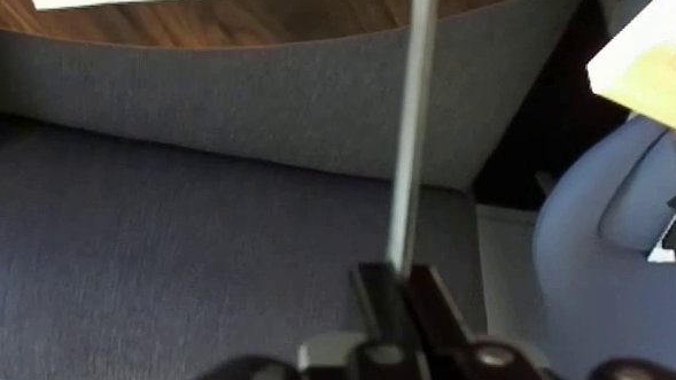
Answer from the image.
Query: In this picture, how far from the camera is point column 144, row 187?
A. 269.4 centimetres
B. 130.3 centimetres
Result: B. 130.3 centimetres
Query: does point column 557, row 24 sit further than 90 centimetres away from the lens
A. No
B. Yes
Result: B. Yes
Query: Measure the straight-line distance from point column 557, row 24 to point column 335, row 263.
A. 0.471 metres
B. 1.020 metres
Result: A. 0.471 metres
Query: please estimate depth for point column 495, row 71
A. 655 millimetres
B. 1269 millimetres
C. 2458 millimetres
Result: B. 1269 millimetres
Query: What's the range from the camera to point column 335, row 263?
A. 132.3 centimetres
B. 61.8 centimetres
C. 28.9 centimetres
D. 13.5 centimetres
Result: A. 132.3 centimetres
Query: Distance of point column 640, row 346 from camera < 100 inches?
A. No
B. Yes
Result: B. Yes
